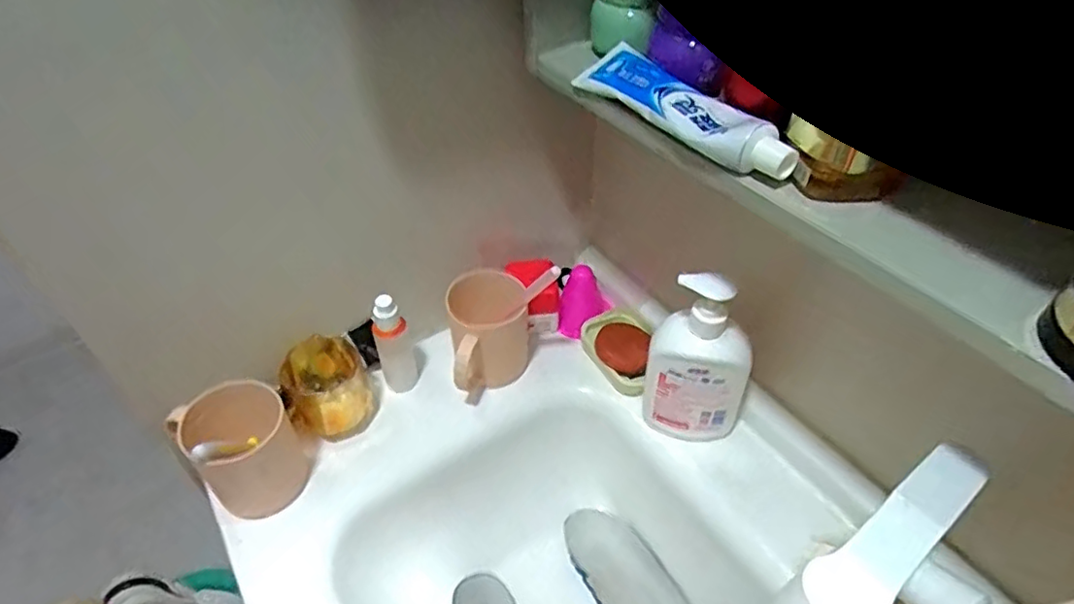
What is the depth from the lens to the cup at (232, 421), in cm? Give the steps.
Opposite edges: (204, 391), (289, 505)
True size across the view ≈ 13.1 cm
Apparent size = √((289 - 204)² + (505 - 391)²) = 142 px
Focal length ≈ 620 px
Depth = focal length · true size / apparent size = 620 · 13.1 / 142 = 57.2 cm
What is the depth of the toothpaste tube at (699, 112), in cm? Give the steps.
Opposite edges: (595, 62), (795, 169)
True size across the view ≈ 16.0 cm
Apparent size = √((795 - 595)² + (169 - 62)²) = 227 px
Depth = focal length · true size / apparent size = 620 · 16.0 / 227 = 43.7 cm
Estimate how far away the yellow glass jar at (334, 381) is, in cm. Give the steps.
Opposite edges: (328, 335), (328, 441)
True size across the view ≈ 11.2 cm
Apparent size = 441 - 335 = 106 px
Depth = focal length · true size / apparent size = 620 · 11.2 / 106 = 65.5 cm
